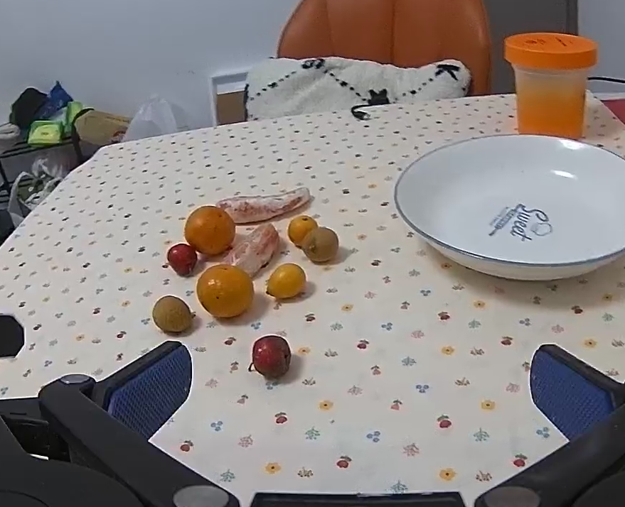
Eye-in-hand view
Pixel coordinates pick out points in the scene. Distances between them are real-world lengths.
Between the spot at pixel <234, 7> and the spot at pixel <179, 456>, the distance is one hundred seventy-eight centimetres.
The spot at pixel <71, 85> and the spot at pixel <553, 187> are two hundred one centimetres apart.
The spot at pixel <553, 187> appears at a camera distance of forty-two centimetres.
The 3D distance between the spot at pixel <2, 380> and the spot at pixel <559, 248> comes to forty-two centimetres.
